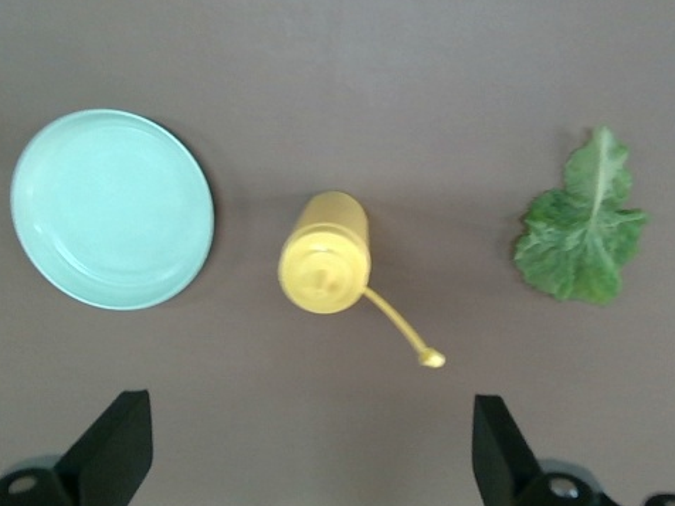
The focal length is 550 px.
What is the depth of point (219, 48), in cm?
51.9
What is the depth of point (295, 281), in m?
0.383
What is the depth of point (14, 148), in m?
0.547
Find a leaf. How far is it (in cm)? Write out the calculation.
Location: (579, 241)
Edge pixels: (555, 296), (618, 141)
Span in the image = sqrt((618 - 555)^2 + (296 - 141)^2) = 167 px
Physical span: about 16.0 cm
Distance from the camera = focal length * physical span / span in the image = 550 * 16.0 / 167 = 52.7 cm
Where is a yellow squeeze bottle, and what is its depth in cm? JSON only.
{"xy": [324, 270], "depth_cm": 38.1}
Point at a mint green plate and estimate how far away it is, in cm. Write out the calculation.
Location: (112, 207)
Edge pixels: (12, 209), (212, 209)
Span in the image = 212 - 12 = 200 px
Physical span: about 19.7 cm
Distance from the camera = focal length * physical span / span in the image = 550 * 19.7 / 200 = 54.2 cm
